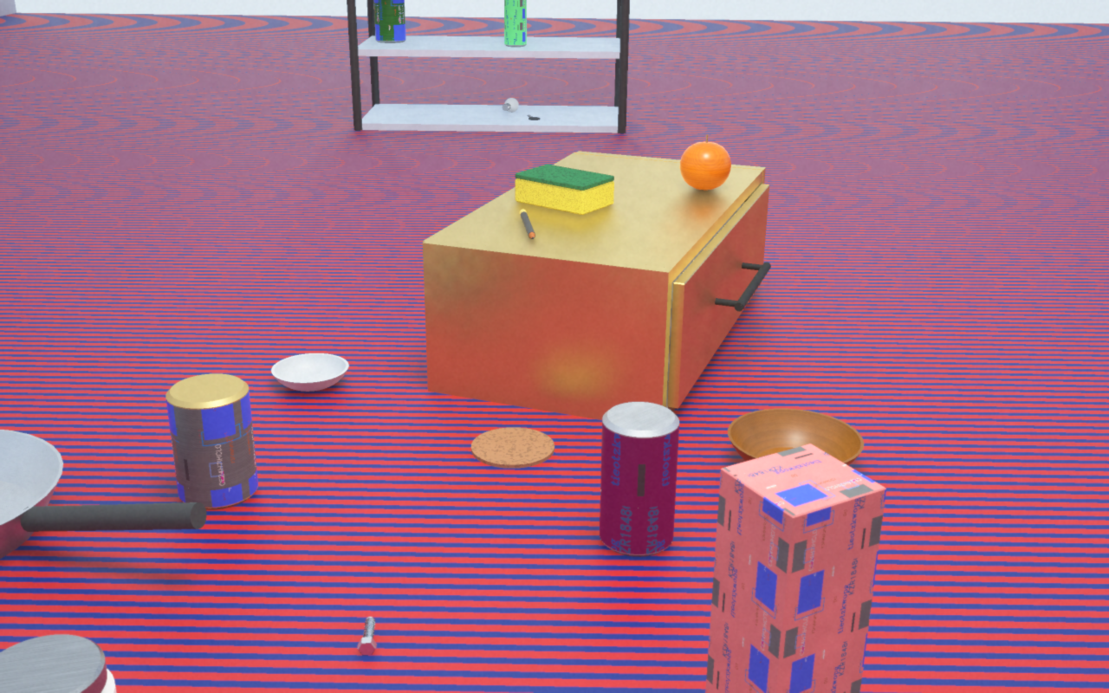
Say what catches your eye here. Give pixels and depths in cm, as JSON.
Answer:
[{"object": "bowl", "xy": [310, 371], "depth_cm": 136.8}, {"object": "sponge", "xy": [565, 189], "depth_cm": 137.9}]

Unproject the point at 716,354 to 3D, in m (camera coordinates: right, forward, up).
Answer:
(0.203, 1.441, -0.010)

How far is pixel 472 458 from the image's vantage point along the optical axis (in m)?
1.174

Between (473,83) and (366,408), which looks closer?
(366,408)

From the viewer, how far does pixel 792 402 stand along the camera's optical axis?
1309 mm

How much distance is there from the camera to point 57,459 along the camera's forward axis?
107.0 cm

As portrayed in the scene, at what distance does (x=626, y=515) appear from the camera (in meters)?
0.986

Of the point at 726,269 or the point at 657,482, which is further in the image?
the point at 726,269

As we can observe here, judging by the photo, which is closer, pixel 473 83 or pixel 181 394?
pixel 181 394

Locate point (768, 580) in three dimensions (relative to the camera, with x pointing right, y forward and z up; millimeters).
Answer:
(132, 712, -145)

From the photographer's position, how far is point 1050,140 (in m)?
2.693

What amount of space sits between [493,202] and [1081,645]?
0.833 meters

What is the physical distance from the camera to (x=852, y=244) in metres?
1.892

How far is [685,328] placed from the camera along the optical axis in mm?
1230

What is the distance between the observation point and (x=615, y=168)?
1.608 m

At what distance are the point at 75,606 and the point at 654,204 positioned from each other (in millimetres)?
813

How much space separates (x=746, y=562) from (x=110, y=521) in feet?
1.761

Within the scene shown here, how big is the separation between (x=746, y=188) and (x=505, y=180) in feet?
2.827
